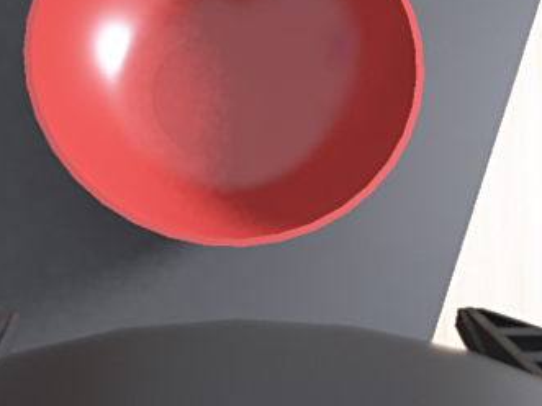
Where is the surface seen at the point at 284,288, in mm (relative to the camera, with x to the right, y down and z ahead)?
(6, 43, 301)

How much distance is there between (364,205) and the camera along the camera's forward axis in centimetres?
31.8

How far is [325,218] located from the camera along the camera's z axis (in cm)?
25.3

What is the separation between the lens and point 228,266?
299 mm

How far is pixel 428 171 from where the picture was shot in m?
0.328

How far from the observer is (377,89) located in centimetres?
29.7

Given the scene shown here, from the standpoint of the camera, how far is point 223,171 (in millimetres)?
304

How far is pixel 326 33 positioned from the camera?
0.316 meters

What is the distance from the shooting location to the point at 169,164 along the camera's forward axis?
0.982 ft

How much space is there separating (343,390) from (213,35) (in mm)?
307

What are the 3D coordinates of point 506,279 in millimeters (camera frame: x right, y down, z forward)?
(121, 39, 322)
